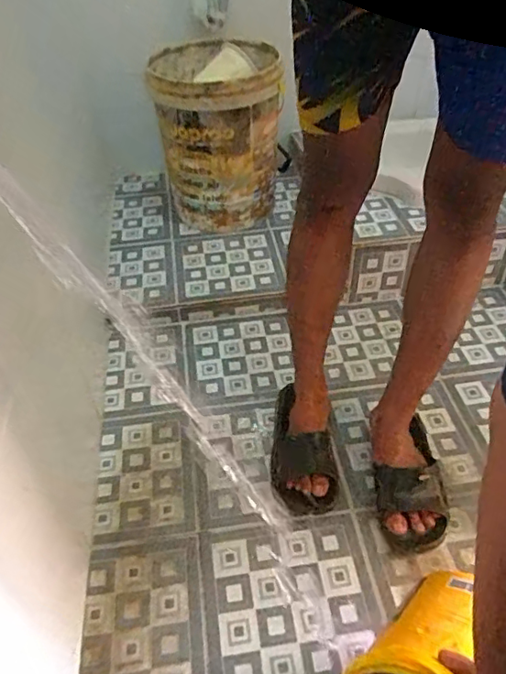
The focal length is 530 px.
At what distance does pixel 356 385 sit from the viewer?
101.4cm

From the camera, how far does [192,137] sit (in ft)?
3.829

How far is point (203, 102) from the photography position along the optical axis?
1090mm

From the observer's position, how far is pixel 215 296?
46.25 inches

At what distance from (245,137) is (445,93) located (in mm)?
564

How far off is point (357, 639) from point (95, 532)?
1.362ft

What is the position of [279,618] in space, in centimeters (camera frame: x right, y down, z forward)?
(3.6, 39.2, 73.9)

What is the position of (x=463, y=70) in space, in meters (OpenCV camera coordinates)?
(0.255, -0.324, 0.645)

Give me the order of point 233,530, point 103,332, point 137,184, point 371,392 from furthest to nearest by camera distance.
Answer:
point 137,184
point 103,332
point 371,392
point 233,530

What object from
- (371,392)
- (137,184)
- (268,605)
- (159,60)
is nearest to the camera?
(268,605)

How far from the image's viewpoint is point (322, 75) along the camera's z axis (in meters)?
0.630

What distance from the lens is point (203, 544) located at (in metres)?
0.817

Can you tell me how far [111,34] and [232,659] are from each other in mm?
1295

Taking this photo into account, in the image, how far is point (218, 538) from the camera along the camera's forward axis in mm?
823

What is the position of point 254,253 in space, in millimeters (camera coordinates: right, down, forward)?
(3, -198, 1255)

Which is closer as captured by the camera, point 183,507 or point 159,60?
point 183,507

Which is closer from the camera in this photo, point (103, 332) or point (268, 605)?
point (268, 605)

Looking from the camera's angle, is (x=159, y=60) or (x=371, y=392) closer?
(x=371, y=392)

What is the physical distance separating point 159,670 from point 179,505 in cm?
23.6

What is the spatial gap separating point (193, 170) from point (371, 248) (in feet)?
1.445

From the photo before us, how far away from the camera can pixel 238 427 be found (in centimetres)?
97.0

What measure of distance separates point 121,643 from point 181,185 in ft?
3.039

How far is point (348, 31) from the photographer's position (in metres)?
0.600
